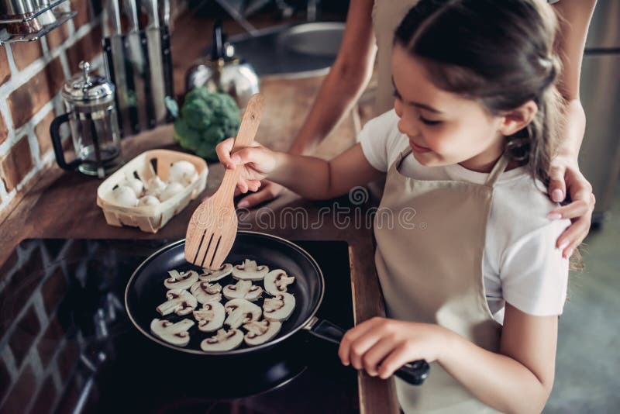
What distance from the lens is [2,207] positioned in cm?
111

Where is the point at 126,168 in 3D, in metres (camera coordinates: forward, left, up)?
(1.17, 0.37, 0.08)

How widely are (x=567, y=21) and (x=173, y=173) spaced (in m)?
0.79

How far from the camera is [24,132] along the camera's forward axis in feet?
3.87

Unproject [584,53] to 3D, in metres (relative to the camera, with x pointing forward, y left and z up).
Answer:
(2.26, -1.07, 0.60)

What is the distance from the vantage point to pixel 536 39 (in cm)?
74

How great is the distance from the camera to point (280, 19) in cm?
247

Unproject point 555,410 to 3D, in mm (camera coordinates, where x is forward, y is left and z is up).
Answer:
(1887, -795, -660)

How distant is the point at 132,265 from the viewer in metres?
0.98

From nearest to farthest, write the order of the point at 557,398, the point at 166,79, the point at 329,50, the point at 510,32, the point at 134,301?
the point at 510,32 < the point at 134,301 < the point at 166,79 < the point at 557,398 < the point at 329,50

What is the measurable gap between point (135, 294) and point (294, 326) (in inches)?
10.0

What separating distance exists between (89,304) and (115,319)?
64 millimetres

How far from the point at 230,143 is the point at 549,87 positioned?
0.51 m

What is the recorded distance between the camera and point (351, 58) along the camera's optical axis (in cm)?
127

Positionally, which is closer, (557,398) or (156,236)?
(156,236)

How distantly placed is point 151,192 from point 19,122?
304mm

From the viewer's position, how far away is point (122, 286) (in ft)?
3.09

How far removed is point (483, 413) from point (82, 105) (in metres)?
0.96

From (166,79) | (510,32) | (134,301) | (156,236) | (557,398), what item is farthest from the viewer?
(557,398)

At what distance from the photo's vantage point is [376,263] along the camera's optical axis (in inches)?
39.6

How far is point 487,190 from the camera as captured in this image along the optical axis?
87 cm

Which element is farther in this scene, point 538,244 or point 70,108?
point 70,108

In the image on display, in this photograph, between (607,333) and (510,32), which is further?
(607,333)
